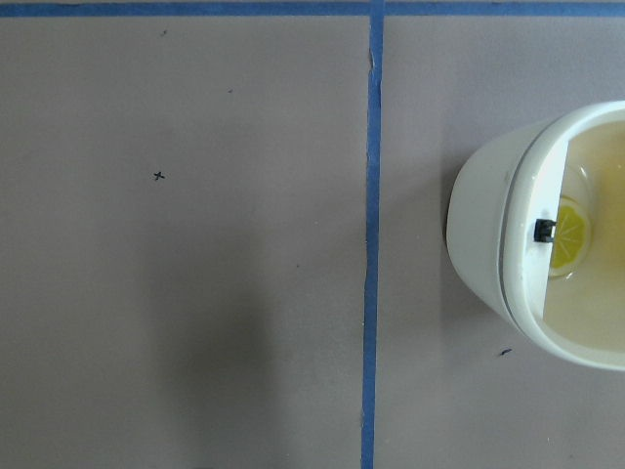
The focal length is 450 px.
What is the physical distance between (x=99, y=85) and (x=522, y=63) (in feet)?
1.055

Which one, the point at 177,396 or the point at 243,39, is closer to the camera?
the point at 243,39

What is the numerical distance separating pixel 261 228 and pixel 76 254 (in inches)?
5.85

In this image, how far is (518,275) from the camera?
0.732 feet

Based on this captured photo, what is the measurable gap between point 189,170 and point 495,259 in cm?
23.2

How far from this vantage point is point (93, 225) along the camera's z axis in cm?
35.6

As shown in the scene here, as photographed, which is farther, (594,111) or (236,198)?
(236,198)

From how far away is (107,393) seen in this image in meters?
0.371

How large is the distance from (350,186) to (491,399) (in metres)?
0.209

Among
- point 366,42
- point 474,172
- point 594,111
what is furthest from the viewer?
point 366,42

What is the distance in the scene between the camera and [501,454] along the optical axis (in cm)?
37.5

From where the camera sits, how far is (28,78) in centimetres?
34.4

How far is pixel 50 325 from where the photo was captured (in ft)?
1.197

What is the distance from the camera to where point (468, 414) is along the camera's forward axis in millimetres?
371

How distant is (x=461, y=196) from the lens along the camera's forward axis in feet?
1.016

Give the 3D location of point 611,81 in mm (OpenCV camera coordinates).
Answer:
(226, -115, 340)

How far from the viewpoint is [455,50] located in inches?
13.34

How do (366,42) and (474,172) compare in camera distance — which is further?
(366,42)

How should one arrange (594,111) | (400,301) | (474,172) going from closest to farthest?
(594,111) → (474,172) → (400,301)

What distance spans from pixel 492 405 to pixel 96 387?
0.326 m

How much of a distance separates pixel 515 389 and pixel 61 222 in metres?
0.388

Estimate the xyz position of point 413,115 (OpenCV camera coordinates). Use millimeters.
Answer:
(76, -89, 344)

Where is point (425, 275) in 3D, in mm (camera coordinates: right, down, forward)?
(88, 33, 358)
